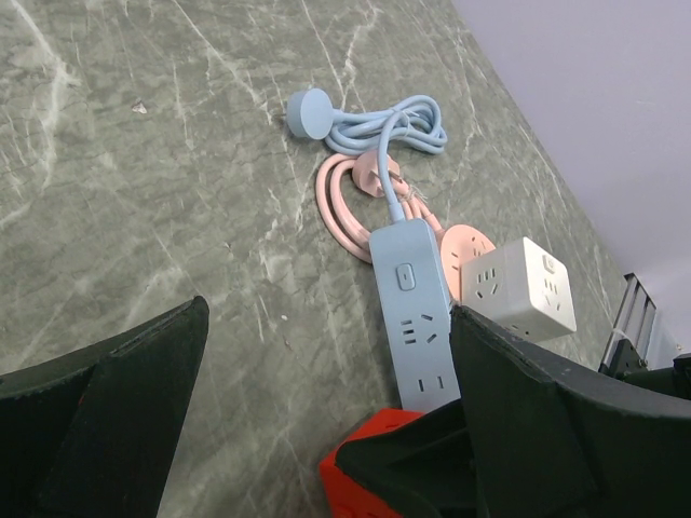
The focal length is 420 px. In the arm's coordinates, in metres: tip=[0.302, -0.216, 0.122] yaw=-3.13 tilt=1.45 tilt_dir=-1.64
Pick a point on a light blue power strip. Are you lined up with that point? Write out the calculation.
Light blue power strip: pixel (416, 324)
Spot straight below the gripper: (215, 379)
Gap right in the picture: about 0.111 m
Gap up in the picture: about 0.047 m
Picture right, in the arm's axes = (cos(yaw), sin(yaw)) = (cos(-3.13), sin(-3.13)) = (-1.000, -0.012)
Picture up, in the arm's axes = (-sin(yaw), cos(yaw)) = (0.012, -1.000)
Move = gap right * picture right + gap up * picture up = 0.111 * (-1.000, -0.012) + 0.047 * (0.012, -1.000) = (-0.110, -0.048) m
Target = tip + move = (0.302, -0.216) + (-0.110, -0.048) = (0.192, -0.264) m
Distance to move = sqrt((-0.110)^2 + (-0.048)^2) = 0.120 m
Lined up (within 0.02 m)? 0.120 >= 0.02, so no
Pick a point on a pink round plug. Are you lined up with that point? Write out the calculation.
Pink round plug: pixel (466, 244)
Spot straight below the gripper: (215, 379)
Gap right in the picture: about 0.189 m
Gap up in the picture: about 0.145 m
Picture right, in the arm's axes = (cos(yaw), sin(yaw)) = (cos(-3.13), sin(-3.13)) = (-1.000, -0.012)
Picture up, in the arm's axes = (-sin(yaw), cos(yaw)) = (0.012, -1.000)
Move = gap right * picture right + gap up * picture up = 0.189 * (-1.000, -0.012) + 0.145 * (0.012, -1.000) = (-0.187, -0.147) m
Target = tip + move = (0.302, -0.216) + (-0.187, -0.147) = (0.115, -0.363) m
Distance to move = sqrt((-0.187)^2 + (-0.147)^2) = 0.238 m
Lined up (within 0.02 m)? 0.238 >= 0.02, so no
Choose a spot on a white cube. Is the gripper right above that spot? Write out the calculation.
White cube: pixel (524, 286)
Spot straight below the gripper: (215, 379)
Gap right in the picture: about 0.175 m
Gap up in the picture: about 0.076 m
Picture right, in the arm's axes = (cos(yaw), sin(yaw)) = (cos(-3.13), sin(-3.13)) = (-1.000, -0.012)
Picture up, in the arm's axes = (-sin(yaw), cos(yaw)) = (0.012, -1.000)
Move = gap right * picture right + gap up * picture up = 0.175 * (-1.000, -0.012) + 0.076 * (0.012, -1.000) = (-0.174, -0.078) m
Target = tip + move = (0.302, -0.216) + (-0.174, -0.078) = (0.128, -0.294) m
Distance to move = sqrt((-0.174)^2 + (-0.078)^2) = 0.191 m
Lined up (within 0.02 m)? 0.191 >= 0.02, so no
